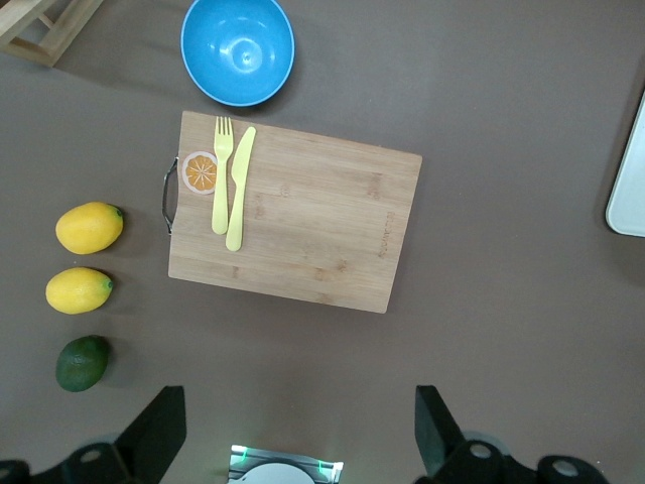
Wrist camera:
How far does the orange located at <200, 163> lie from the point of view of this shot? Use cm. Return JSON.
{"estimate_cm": 52.2}
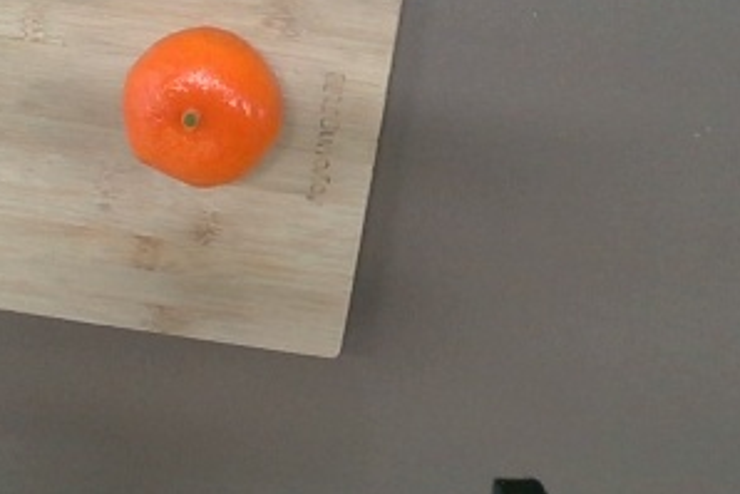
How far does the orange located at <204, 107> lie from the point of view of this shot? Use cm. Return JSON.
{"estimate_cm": 42.6}
